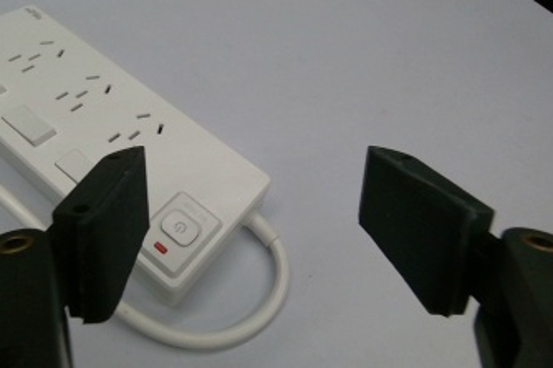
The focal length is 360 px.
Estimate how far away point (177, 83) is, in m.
0.274
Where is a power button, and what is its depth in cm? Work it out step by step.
Position in the image: (179, 226)
Opposite edges: (168, 214), (192, 239)
Span in the image = √((192 − 168)² + (239 − 214)²) = 35 px
Actual span ≈ 1.8 cm
Distance = focal length × actual span / span in the image = 360 × 1.8 / 35 = 18.5 cm
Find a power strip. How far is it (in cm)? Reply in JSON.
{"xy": [57, 106], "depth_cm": 20.8}
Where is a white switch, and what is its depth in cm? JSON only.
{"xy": [20, 118], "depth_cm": 19.8}
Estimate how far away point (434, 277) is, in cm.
8.0
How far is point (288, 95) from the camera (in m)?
0.292
